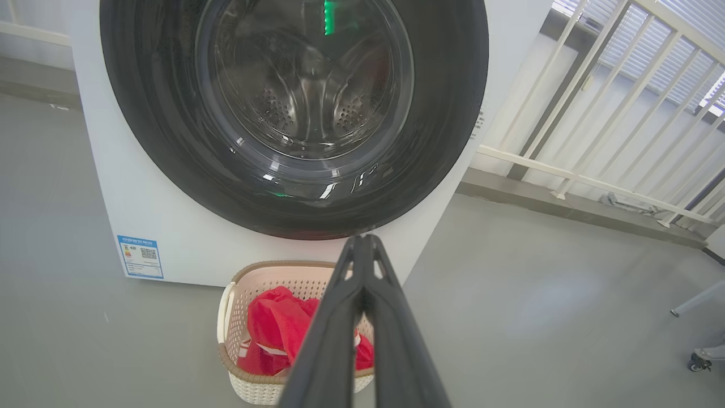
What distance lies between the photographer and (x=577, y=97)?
53.80 inches

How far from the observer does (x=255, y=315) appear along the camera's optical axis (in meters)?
0.501

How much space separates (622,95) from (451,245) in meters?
1.262

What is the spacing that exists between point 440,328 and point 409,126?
1.841 feet

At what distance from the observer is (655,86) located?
1.330 meters

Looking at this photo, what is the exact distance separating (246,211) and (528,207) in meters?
1.670

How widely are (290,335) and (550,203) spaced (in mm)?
1714

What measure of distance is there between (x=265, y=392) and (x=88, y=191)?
675 millimetres

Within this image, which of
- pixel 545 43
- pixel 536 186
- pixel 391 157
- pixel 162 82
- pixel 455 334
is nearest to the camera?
pixel 162 82

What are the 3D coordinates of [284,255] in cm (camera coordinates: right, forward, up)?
(-16.4, 57.2, -8.0)

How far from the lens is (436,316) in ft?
2.574

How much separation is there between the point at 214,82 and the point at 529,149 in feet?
5.183

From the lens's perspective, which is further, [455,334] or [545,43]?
[545,43]

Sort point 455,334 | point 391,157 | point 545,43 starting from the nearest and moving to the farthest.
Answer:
point 391,157, point 455,334, point 545,43

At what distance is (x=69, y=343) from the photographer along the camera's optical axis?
0.419m

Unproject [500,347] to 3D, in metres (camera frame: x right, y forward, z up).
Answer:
(0.392, 0.780, -0.372)

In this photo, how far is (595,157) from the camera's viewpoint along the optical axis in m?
1.556

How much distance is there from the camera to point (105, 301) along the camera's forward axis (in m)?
0.489

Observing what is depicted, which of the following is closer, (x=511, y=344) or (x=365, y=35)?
(x=365, y=35)

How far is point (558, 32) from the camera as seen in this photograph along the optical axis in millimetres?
1190

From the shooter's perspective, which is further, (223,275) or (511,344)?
(511,344)

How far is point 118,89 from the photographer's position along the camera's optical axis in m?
0.326

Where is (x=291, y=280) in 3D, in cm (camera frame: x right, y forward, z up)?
(-15.1, 57.9, -13.3)
